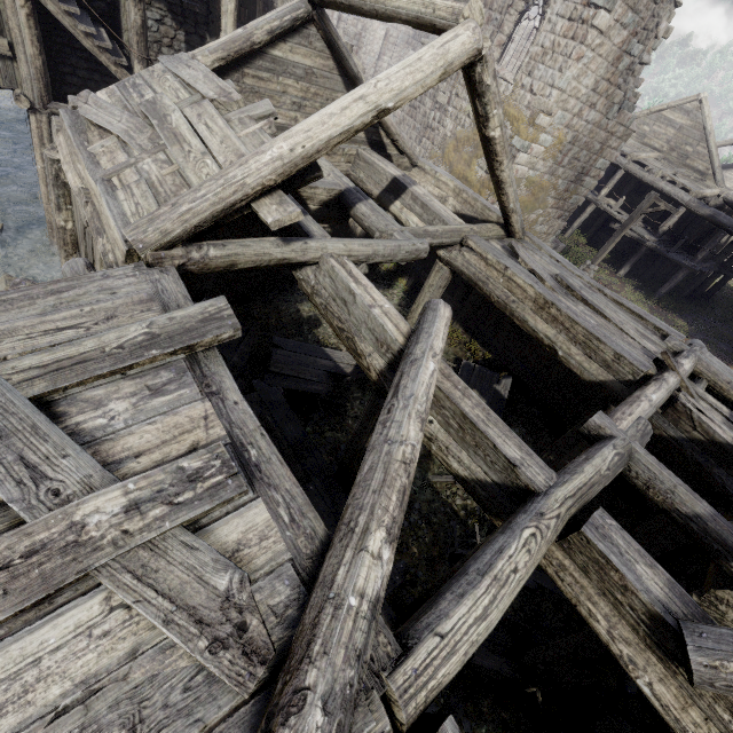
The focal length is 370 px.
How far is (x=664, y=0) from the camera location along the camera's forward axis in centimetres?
1438

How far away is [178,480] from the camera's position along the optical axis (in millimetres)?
2568

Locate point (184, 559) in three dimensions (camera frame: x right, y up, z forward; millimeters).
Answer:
(-1147, -1220, 2316)

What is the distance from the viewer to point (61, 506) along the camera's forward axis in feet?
7.73

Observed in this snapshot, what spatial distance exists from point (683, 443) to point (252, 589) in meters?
6.92

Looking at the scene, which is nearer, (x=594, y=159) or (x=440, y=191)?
(x=440, y=191)

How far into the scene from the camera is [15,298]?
3467 millimetres

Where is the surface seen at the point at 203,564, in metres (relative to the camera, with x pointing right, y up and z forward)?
(-1.03, -1.25, 2.32)

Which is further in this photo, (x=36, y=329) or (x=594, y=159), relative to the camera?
(x=594, y=159)

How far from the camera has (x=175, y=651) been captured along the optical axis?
6.83 ft

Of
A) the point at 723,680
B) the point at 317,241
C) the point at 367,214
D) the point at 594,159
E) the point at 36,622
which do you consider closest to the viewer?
the point at 36,622

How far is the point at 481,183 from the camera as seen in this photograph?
51.4 feet

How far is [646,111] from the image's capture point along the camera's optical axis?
73.8 feet

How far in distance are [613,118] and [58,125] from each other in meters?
18.5

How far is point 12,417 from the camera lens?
2654 mm

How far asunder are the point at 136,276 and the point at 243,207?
1.53 meters

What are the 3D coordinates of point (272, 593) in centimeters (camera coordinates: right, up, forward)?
(-60, -144, 231)

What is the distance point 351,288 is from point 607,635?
4697mm

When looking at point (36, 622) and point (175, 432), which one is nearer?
point (36, 622)

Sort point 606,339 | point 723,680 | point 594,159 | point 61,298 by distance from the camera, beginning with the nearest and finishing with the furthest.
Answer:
point 723,680 → point 61,298 → point 606,339 → point 594,159

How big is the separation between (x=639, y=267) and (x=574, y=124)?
1335cm

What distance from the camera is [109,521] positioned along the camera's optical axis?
2.32 meters

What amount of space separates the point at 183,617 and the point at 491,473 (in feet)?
10.2
